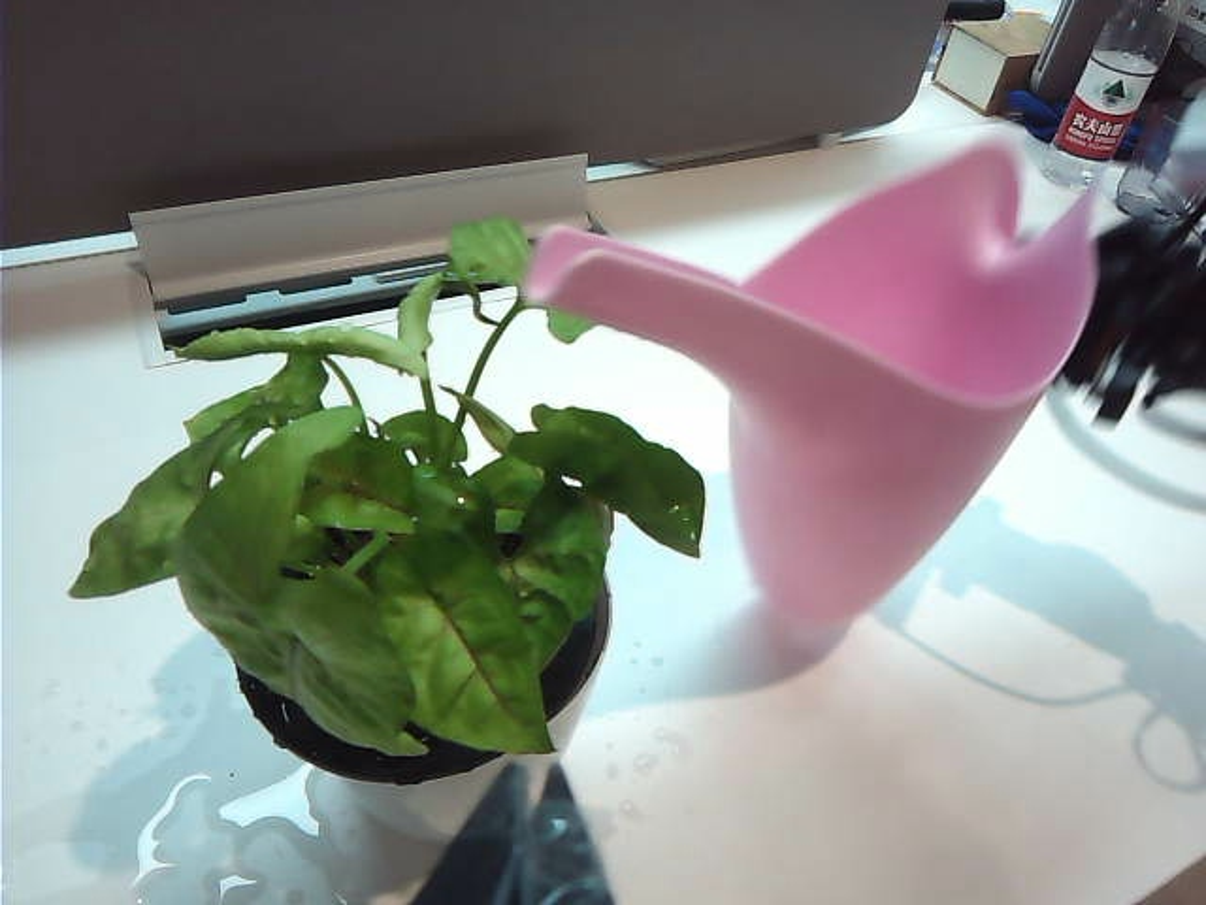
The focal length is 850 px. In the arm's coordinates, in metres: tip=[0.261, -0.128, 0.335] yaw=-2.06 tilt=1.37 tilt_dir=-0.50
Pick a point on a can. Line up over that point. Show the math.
Can: at (886, 415)
Where the gripper would land: below the picture
Offset right in the picture ≈ 0.114 m
Offset up in the picture ≈ 0.207 m
Picture right, in the arm's axes = (cos(yaw), sin(yaw)) = (cos(-2.06), sin(-2.06)) = (-0.470, -0.883)
Picture up, in the arm's axes = (-sin(yaw), cos(yaw)) = (0.883, -0.470)
Move = offset right × picture right + offset up × picture up = 0.114 × (-0.470, -0.883) + 0.207 × (0.883, -0.470) = (0.129, -0.198) m
Target = tip + move = (0.261, -0.128) + (0.129, -0.198) = (0.390, -0.326) m
Distance to move = √(0.129² + (-0.198)²) = 0.236 m
Lined up to begin with (within 0.02 m)? 0.236 ≥ 0.02, so no
